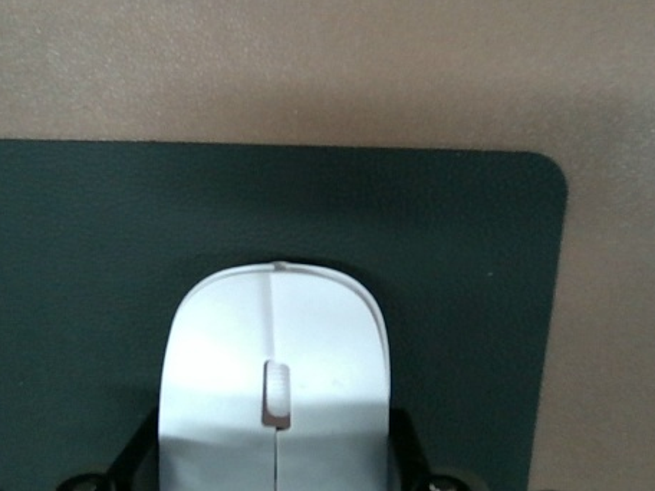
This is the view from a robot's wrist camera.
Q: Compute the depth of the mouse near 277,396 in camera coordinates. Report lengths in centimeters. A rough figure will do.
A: 13
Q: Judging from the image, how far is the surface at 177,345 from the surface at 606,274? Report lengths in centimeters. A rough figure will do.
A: 11
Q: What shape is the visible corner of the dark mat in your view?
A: The corner of the mat is rounded.
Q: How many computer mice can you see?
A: One
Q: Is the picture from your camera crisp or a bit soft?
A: A bit soft and grainy
